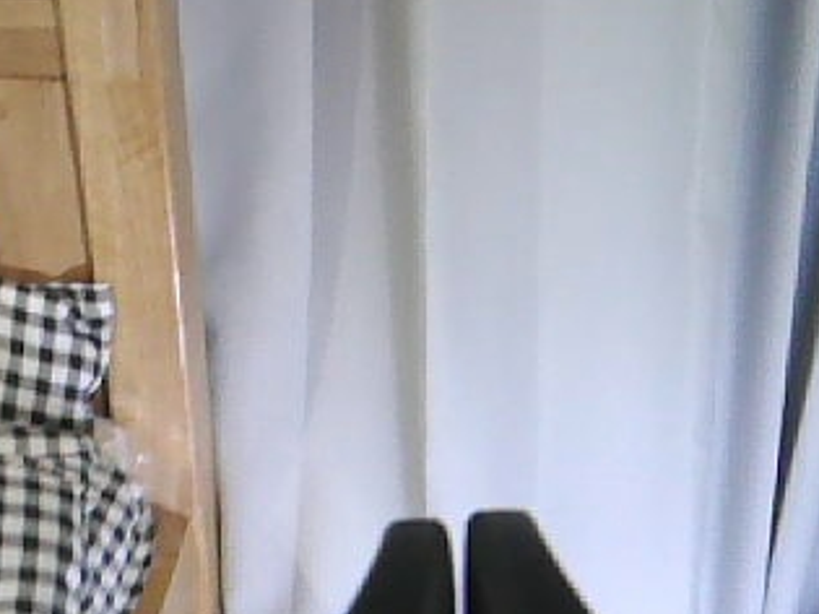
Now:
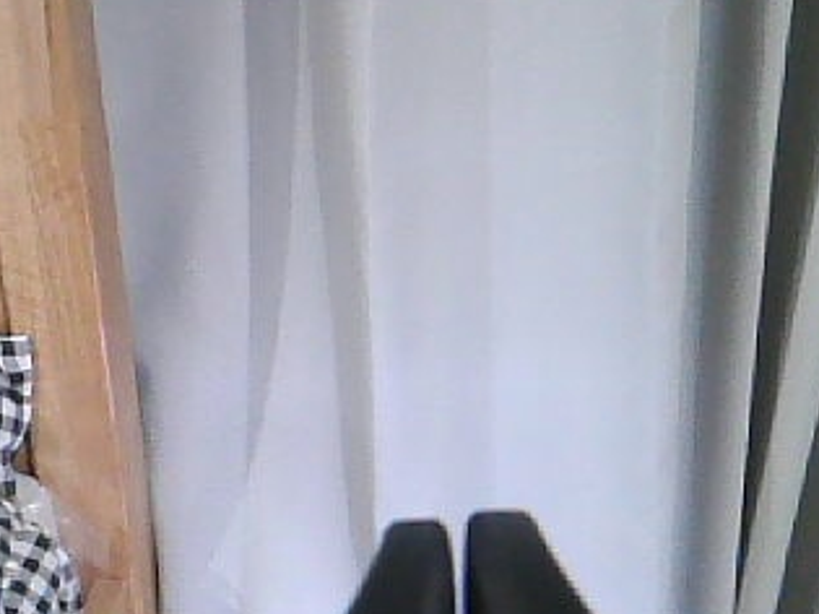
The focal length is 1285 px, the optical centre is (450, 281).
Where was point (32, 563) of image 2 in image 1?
[109, 494]
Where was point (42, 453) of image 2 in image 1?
[119, 395]
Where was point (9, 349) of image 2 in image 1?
[91, 296]
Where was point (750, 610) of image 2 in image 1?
[781, 577]
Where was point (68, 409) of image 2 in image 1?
[143, 355]
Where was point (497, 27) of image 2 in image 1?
[552, 2]
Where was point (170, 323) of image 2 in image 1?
[236, 280]
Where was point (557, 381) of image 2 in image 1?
[602, 342]
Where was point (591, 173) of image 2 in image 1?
[638, 142]
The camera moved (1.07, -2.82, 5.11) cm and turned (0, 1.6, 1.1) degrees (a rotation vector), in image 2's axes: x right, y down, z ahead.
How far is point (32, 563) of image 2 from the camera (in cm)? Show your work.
Match in image 1: (109, 494)
Lens distortion: small
Without the rotation = (109, 494) rotated by (0, -1.6, -1.1) degrees = (74, 503)
Shift in y = 503 - 563 = -60 px
Pixels from centre = 503 - 281 = 222 px
Depth = (focal length · move down - pixels from centre · move ahead) / shift = (1285 · (-2.82) - 222 · 5.11) / (-60) = (-3623.7 - 1134.42) / (-60) = -4758.12 / (-60) = 79.3 cm
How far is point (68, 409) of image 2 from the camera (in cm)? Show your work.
Match in image 1: (143, 355)
Lens distortion: small
Without the rotation = (143, 355) rotated by (0, -1.6, -1.1) degrees = (106, 362)
Shift in y = 362 - 409 = -47 px
Pixels from centre = 362 - 281 = 81 px
Depth = (focal length · move down - pixels from centre · move ahead) / shift = (1285 · (-2.82) - 81 · 5.11) / (-47) = (-3623.7 - 413.91) / (-47) = -4037.61 / (-47) = 85.9 cm
